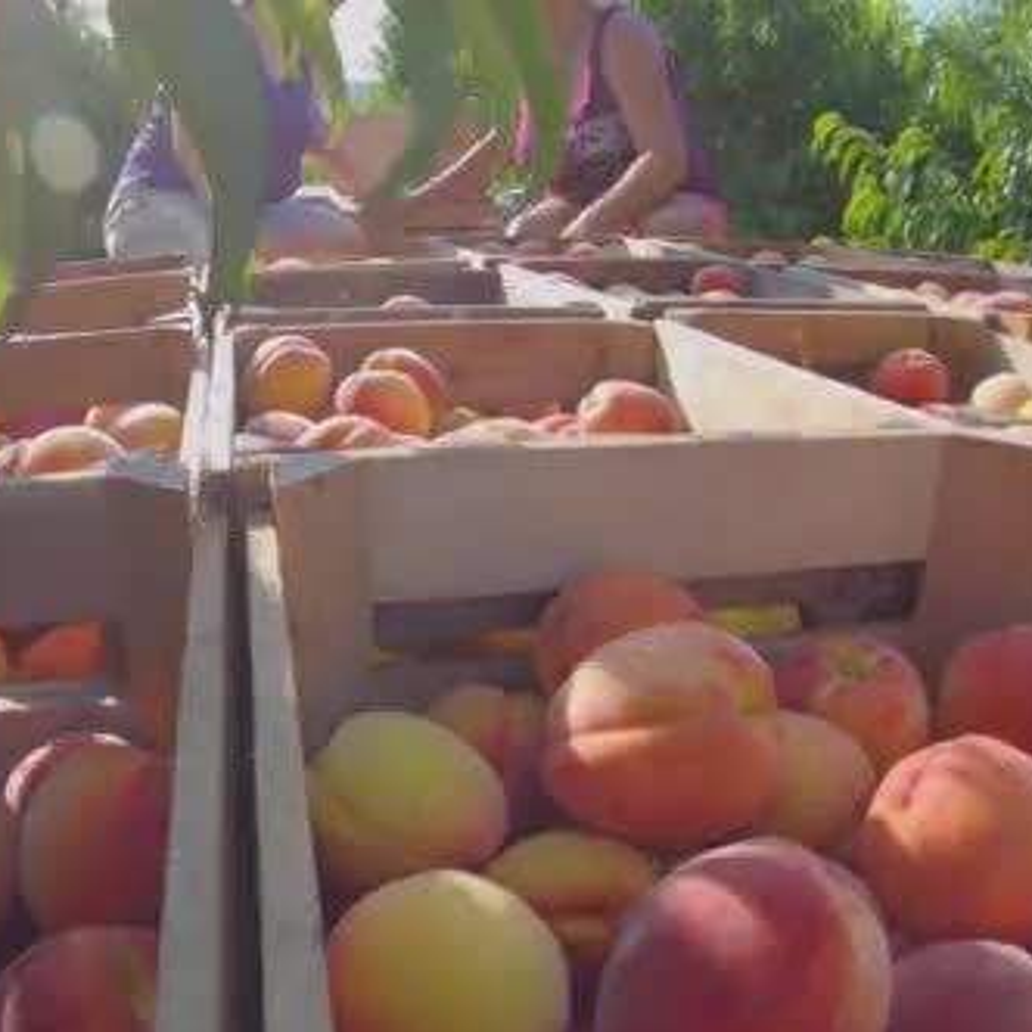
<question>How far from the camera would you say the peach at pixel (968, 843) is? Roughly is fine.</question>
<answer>I'd estimate 70 centimetres.</answer>
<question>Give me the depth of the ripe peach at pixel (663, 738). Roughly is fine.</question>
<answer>Roughly 71 centimetres.</answer>
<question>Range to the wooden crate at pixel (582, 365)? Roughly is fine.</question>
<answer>I'd estimate 114 centimetres.</answer>
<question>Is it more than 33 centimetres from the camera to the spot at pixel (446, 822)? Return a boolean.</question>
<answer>true</answer>
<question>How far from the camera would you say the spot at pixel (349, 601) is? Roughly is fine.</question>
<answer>78 centimetres from the camera.</answer>
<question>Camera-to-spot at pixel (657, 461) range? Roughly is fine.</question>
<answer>Depth: 82 centimetres.</answer>
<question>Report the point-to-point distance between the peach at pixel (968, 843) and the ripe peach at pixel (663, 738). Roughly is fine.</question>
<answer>It's about 10 centimetres.</answer>
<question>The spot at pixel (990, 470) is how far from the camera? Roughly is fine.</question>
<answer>Approximately 83 centimetres.</answer>
